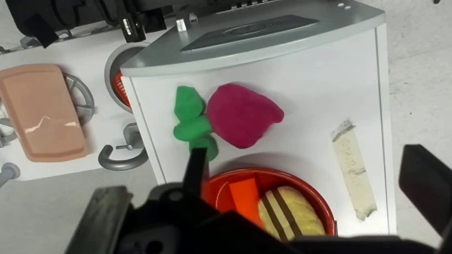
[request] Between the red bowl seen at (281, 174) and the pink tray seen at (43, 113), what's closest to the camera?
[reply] The red bowl
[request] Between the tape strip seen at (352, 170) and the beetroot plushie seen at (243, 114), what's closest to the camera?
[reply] The beetroot plushie
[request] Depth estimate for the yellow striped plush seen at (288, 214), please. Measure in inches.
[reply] 13.7 in
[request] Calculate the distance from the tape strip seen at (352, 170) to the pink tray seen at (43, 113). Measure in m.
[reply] 0.680 m
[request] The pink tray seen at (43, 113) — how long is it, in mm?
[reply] 223 mm
